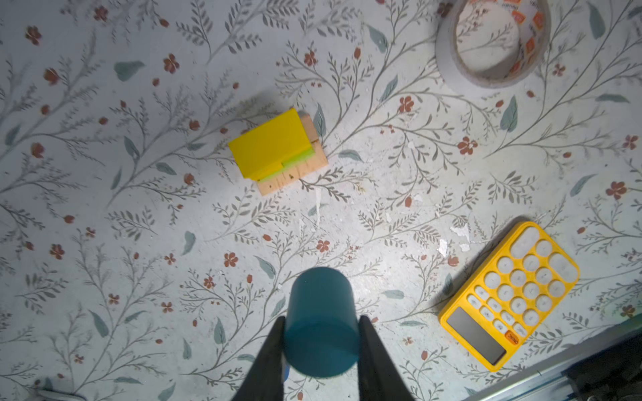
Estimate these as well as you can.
Check the length of the yellow calculator seen at x=525, y=277. Answer in millimeters. Answer: 139 mm
Any idea how far the blue cylinder seen at x=322, y=330 is from the yellow calculator seen at x=525, y=277? Answer in millimeters. Answer: 266 mm
Which of the blue cylinder seen at x=322, y=330 or the yellow calculator seen at x=525, y=277 is the shorter distance from the camera? Answer: The blue cylinder
To grasp the yellow calculator seen at x=525, y=277, what opening width is needed? Answer in millimeters. Answer: 86 mm
the blue cylinder seen at x=322, y=330 how wide
Answer in millimeters. Answer: 26 mm
